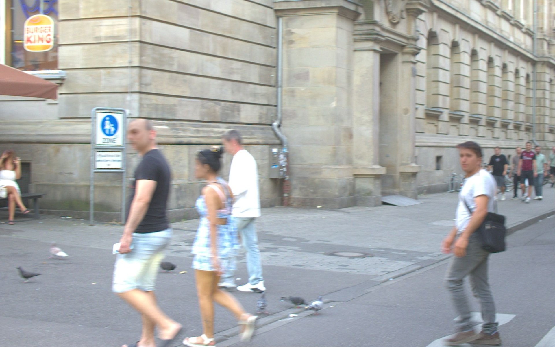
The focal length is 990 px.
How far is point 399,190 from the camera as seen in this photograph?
27.4m

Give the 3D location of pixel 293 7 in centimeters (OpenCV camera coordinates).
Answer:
(42, -385, 2361)

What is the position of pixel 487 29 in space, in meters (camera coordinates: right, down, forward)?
(8.59, -5.65, 40.12)

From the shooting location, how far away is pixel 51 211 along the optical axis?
1867cm

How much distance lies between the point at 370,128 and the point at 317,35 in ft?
8.75

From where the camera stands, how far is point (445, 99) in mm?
34899

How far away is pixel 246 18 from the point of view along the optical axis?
22.0 metres

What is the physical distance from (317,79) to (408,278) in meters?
11.2

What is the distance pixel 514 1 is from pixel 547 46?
7944mm

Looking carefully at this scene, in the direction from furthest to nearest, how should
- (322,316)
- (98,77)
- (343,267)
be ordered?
(98,77) → (343,267) → (322,316)

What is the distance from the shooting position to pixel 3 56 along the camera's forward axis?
65.1 feet

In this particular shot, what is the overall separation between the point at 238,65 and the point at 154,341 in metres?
14.8

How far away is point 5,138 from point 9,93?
3.22 metres

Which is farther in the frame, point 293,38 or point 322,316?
point 293,38

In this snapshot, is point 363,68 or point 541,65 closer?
point 363,68

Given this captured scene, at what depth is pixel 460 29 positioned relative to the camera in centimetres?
3635

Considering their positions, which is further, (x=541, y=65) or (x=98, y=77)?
(x=541, y=65)

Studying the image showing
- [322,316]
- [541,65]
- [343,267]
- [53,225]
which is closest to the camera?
[322,316]

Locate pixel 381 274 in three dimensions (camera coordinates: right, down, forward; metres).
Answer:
(1.39, 1.37, 13.07)

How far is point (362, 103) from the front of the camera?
80.2 feet

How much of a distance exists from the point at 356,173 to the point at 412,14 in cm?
524

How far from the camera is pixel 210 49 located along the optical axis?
20395 millimetres

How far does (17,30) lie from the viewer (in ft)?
66.0
